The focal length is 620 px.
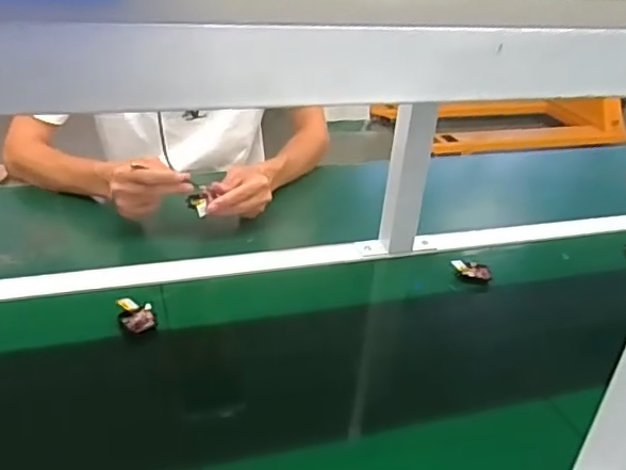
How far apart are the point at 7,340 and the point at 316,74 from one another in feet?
1.885

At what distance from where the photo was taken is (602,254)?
912 millimetres

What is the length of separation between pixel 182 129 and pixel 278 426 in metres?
0.540

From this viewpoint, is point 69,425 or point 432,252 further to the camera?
point 432,252

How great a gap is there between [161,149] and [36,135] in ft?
0.647

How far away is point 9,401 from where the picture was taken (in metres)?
0.703

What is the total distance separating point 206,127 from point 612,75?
799mm

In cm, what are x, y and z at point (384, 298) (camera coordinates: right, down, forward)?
(10.7, 9.5, 91.9)

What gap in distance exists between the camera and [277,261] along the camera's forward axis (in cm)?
88.7

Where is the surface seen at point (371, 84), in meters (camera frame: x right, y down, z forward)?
(0.030, -0.077, 0.317)

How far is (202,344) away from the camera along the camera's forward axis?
3.605 feet

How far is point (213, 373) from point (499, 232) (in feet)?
1.848

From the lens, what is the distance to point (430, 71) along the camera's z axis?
0.321 metres

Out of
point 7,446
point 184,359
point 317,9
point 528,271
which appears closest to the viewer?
point 317,9

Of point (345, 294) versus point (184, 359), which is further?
point (184, 359)

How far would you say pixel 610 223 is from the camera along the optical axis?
0.751 meters

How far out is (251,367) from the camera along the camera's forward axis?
3.450 feet

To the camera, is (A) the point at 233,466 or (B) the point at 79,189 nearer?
(A) the point at 233,466

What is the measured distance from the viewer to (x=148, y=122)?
1.051 m

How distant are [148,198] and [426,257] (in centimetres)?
39.7

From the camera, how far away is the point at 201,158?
1.088 meters

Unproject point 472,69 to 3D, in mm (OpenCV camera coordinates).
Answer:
(84, -87, 330)

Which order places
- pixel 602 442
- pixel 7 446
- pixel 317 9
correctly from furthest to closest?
pixel 7 446 > pixel 602 442 > pixel 317 9
